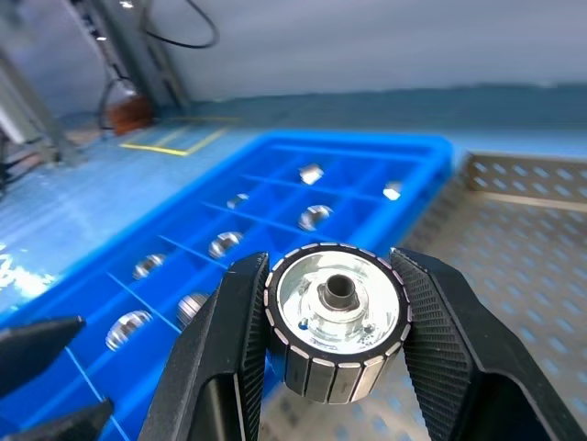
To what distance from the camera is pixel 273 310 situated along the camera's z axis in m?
0.080

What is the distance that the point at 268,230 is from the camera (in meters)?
0.325

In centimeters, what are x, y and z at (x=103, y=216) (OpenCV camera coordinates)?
(-29.0, -0.8, 56.8)

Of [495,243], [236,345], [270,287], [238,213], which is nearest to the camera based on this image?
[236,345]

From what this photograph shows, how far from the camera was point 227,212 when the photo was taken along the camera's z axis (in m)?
0.361

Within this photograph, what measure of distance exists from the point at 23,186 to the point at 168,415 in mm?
1032

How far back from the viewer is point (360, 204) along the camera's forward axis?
312mm

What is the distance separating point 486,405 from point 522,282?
0.222 meters

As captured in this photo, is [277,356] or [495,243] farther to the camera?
[495,243]

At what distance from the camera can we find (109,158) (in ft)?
2.701

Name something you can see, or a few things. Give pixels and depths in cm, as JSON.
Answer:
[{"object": "metal rollers", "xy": [338, 317], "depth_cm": 7.8}]

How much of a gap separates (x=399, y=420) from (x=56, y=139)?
962 mm

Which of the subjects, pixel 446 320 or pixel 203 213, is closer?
pixel 446 320

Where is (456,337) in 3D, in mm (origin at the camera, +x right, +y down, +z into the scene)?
(29, 20, 63)

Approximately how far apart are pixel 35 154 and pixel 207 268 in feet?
3.035

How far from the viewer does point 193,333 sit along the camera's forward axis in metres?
0.068

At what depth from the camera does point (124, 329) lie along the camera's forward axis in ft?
0.910

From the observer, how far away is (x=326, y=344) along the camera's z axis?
0.074m
